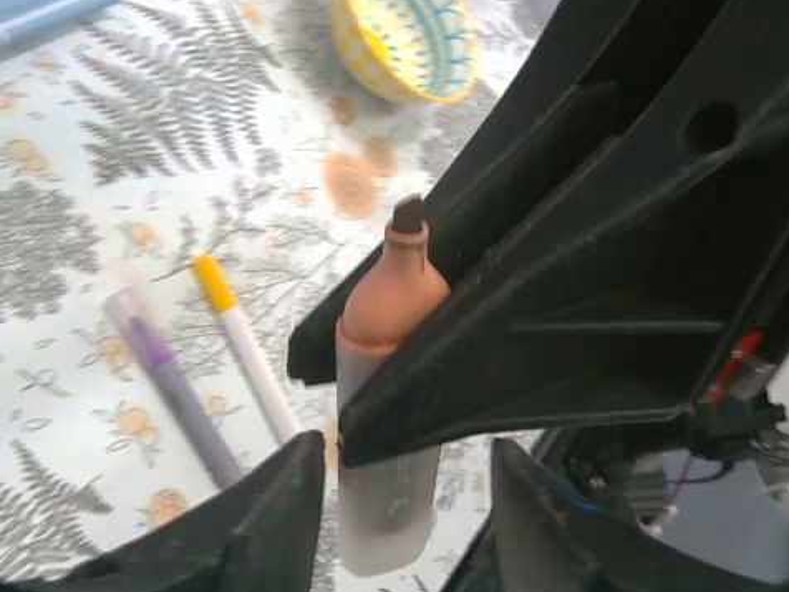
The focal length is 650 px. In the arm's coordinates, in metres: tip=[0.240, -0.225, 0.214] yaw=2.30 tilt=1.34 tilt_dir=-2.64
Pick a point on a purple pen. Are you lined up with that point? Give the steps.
Purple pen: at (138, 330)
Going straight down, the gripper lands at: (405, 447)
Gap right in the image ≈ -0.004 m
Gap up in the image ≈ 0.089 m
Image right, in the arm's axes = (cos(yaw), sin(yaw)) = (cos(2.30), sin(2.30)) = (-0.666, 0.746)
Image up, in the arm's axes = (-sin(yaw), cos(yaw)) = (-0.746, -0.666)
Move = gap right × image right + gap up × image up = -0.004 × (-0.666, 0.746) + 0.089 × (-0.746, -0.666) = (-0.064, -0.062) m
Goal = tip + move = (0.240, -0.225) + (-0.064, -0.062) = (0.176, -0.287) m
Length of the move = √((-0.064)² + (-0.062)²) = 0.089 m
Lined up (within 0.02 m)? 0.089 ≥ 0.02, so no
